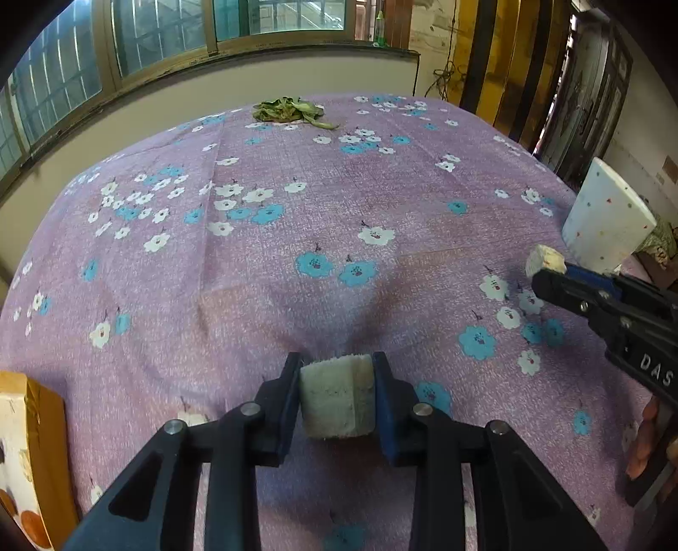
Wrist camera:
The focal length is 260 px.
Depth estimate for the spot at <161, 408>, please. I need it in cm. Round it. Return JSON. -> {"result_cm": 11}
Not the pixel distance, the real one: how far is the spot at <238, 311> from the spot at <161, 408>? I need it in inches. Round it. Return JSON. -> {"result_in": 3}
